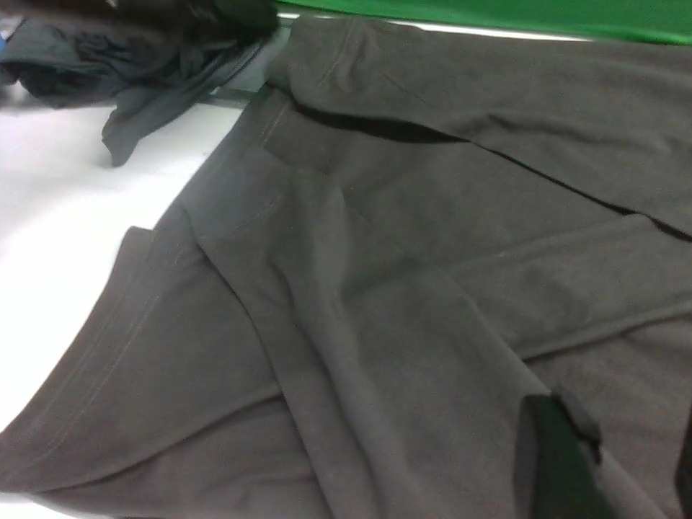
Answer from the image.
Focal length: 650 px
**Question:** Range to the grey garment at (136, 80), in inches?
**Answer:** 24.2 inches

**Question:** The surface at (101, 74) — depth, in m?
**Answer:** 0.623 metres

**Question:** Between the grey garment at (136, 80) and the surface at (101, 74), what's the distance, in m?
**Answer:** 0.036 metres

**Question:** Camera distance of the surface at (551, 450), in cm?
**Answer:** 9.0 centimetres

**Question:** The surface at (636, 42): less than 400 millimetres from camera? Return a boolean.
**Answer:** False

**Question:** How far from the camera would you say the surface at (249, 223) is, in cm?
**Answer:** 51.5 centimetres

